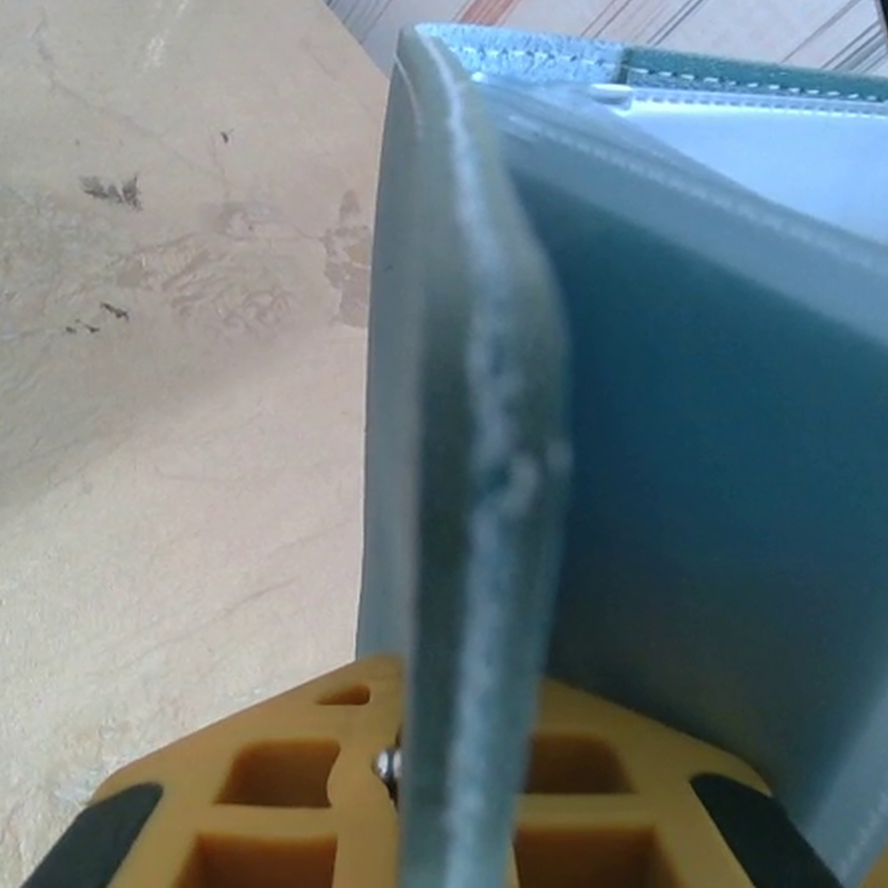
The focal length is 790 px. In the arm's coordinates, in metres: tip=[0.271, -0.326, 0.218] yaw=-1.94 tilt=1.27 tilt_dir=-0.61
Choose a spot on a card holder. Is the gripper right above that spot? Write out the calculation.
Card holder: pixel (716, 457)
Where the gripper would land: (418, 686)
Error right in the picture ~ -0.003 m
Error up in the picture ~ 0.004 m
Picture right, in the arm's axes = (cos(yaw), sin(yaw)) = (cos(-1.94), sin(-1.94)) = (-0.361, -0.933)
Picture up, in the arm's axes = (-sin(yaw), cos(yaw)) = (0.933, -0.361)
Move = error right * picture right + error up * picture up = -0.003 * (-0.361, -0.933) + 0.004 * (0.933, -0.361) = (0.005, 0.001) m
Goal = tip + move = (0.271, -0.326) + (0.005, 0.001) = (0.276, -0.325) m
Distance to move = sqrt(0.005**2 + 0.001**2) = 0.005 m
Lined up (within 0.02 m)? 0.005 < 0.02, so yes
